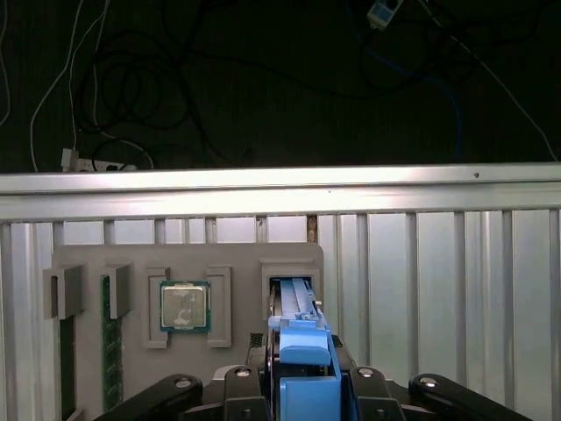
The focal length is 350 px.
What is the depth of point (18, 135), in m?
1.092
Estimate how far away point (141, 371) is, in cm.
26.5
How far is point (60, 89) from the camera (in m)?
1.091
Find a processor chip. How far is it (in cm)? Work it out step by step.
Location: (184, 303)
Endpoints: (185, 281), (185, 330)
Apparent size = 330 - 281 = 49 px
True size ≈ 3.6 cm
Depth = focal length * true size / apparent size = 350 * 3.6 / 49 = 25.7 cm
